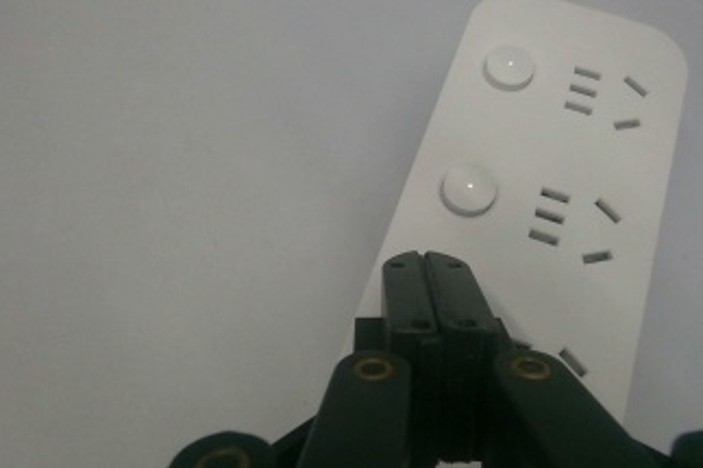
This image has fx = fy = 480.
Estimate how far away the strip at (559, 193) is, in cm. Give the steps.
Actual span ≈ 6.7 cm
Edge pixels: (423, 141), (658, 232)
Span in the image = √((658 - 423)² + (232 - 141)²) = 252 px
Distance = focal length × actual span / span in the image = 480 × 6.7 / 252 = 12.8 cm
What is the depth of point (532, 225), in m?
0.12
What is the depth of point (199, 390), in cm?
14.2
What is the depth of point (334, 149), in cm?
16.9
